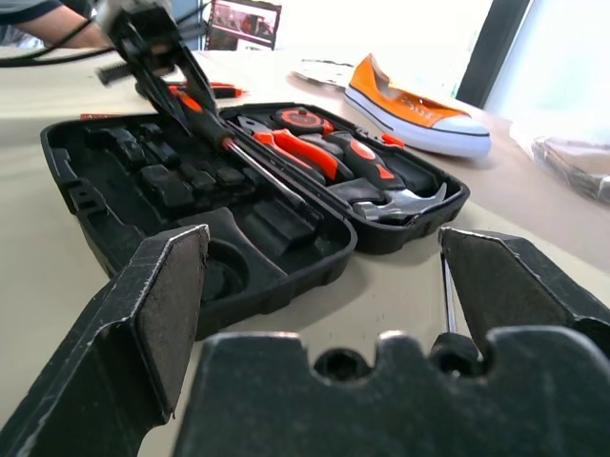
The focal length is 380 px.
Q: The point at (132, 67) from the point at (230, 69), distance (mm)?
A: 336 mm
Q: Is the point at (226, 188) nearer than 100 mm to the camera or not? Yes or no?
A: No
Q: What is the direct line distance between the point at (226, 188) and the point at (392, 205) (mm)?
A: 126 mm
